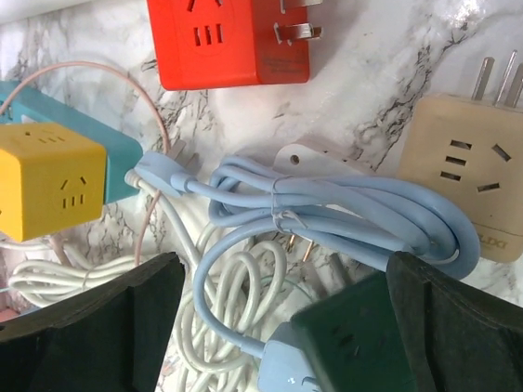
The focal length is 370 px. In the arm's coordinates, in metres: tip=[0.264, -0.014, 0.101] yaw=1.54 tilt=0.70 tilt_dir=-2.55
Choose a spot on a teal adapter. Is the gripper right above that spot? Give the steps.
Teal adapter: pixel (32, 106)
Where the gripper would land: (320, 230)
Gap right in the image ~ -0.255 m
Gap up in the image ~ 0.058 m
Image right, in the arm's axes = (cos(yaw), sin(yaw)) = (cos(1.54), sin(1.54)) = (0.031, 1.000)
Image up, in the arm's axes = (-sin(yaw), cos(yaw)) = (-1.000, 0.031)
Move = gap right * image right + gap up * image up = -0.255 * (0.031, 1.000) + 0.058 * (-1.000, 0.031) = (-0.066, -0.253) m
Goal = tip + move = (0.264, -0.014) + (-0.066, -0.253) = (0.198, -0.267) m
Length of the move = sqrt((-0.066)**2 + (-0.253)**2) = 0.261 m
Lined up (within 0.02 m)? 0.261 >= 0.02, so no
